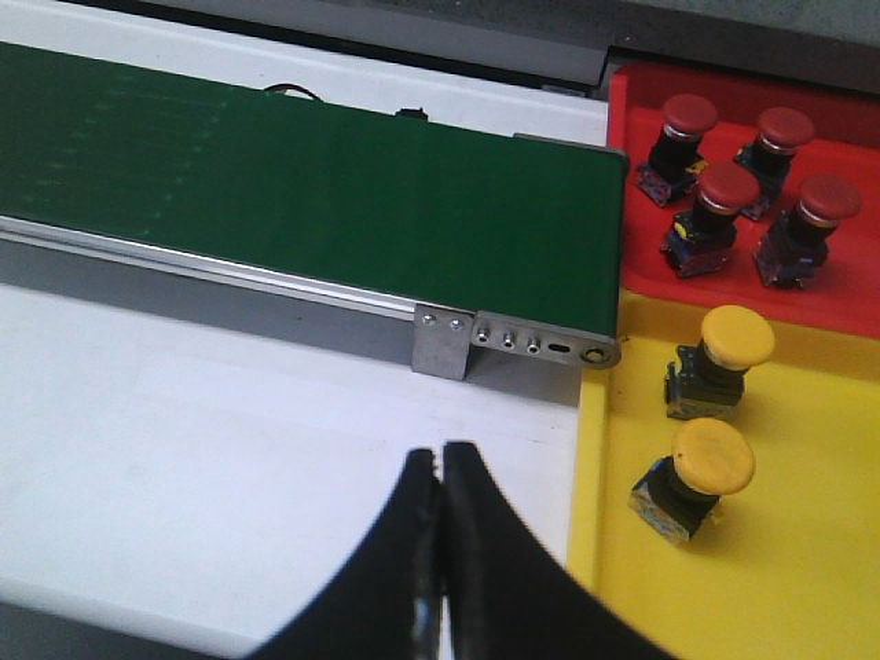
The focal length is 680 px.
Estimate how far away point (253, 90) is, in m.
0.463
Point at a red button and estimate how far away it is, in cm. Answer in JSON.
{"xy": [689, 113], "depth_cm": 46.7}
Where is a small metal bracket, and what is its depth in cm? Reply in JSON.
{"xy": [442, 347], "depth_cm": 39.8}
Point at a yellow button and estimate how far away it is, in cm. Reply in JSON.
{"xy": [737, 336], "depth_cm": 36.1}
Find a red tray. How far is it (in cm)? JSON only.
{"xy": [842, 299], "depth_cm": 47.6}
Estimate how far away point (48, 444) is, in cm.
38.4
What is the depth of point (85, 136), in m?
0.428
